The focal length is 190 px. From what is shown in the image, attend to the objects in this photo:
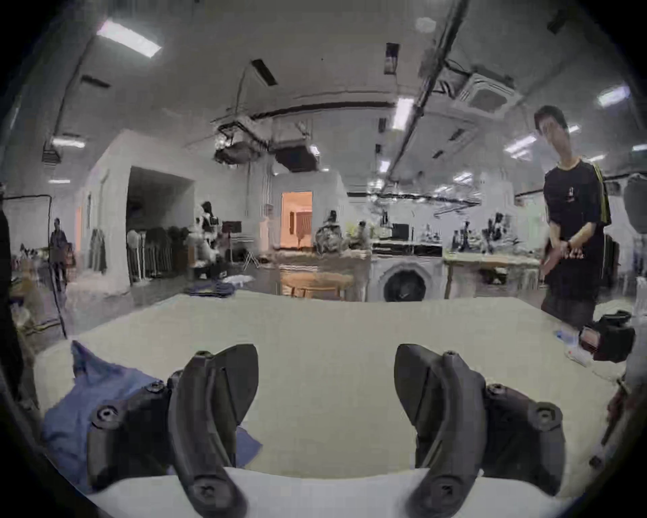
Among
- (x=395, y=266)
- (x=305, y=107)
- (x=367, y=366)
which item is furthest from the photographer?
(x=305, y=107)

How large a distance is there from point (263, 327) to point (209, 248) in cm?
341.0

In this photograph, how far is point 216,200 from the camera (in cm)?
481.5

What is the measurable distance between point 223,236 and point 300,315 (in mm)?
5205

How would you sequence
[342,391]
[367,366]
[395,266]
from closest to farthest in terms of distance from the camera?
[342,391], [367,366], [395,266]

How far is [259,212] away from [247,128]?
2.78 meters

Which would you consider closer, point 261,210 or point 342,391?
point 342,391

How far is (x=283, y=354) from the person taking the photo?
19.46 inches

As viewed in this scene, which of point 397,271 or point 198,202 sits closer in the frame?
point 397,271

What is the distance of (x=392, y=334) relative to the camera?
2.023 feet

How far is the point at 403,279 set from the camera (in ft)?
4.68

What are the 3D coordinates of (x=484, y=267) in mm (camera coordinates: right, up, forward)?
(1356, -72, 1252)

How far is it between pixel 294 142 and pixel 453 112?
17.288 ft

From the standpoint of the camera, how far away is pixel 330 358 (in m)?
0.49

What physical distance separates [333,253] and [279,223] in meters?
5.41

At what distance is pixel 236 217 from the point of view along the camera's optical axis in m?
5.73

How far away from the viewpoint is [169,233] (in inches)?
145.02

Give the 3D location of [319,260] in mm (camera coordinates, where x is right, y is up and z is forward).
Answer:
(-34, -7, 1576)

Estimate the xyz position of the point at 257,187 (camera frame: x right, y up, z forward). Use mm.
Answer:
(-2185, 2381, 5827)

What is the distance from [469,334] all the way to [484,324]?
14.0 cm

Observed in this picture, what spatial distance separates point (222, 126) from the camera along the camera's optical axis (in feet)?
11.95

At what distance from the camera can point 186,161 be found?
358.5 centimetres
